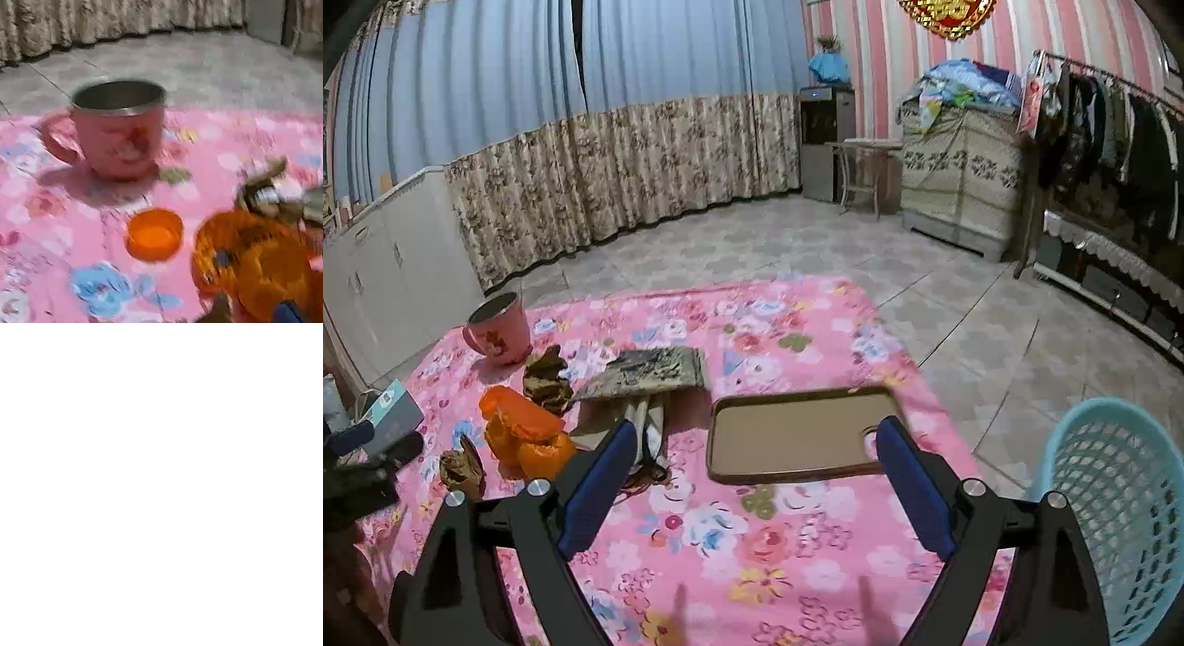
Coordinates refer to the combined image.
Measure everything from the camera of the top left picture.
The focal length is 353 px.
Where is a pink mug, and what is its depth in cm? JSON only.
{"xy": [120, 136], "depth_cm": 25.9}
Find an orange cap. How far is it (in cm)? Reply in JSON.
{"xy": [155, 233], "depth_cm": 24.7}
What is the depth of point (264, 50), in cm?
220.3
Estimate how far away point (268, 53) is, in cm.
215.4
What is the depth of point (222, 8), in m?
2.472
